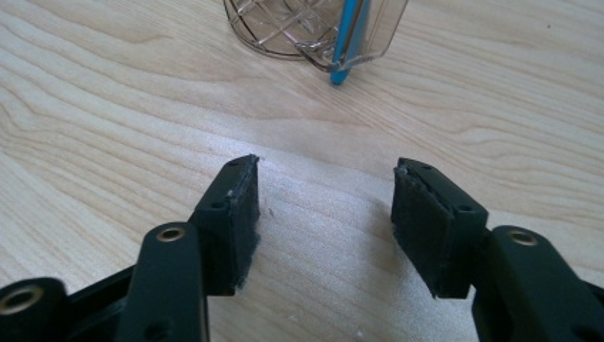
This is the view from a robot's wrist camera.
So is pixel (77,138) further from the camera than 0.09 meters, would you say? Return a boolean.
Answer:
True
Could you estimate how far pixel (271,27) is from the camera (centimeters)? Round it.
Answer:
15 centimeters
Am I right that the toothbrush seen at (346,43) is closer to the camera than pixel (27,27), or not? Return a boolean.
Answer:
True
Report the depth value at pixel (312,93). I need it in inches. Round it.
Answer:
5 inches
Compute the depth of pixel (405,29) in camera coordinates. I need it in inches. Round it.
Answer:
6 inches
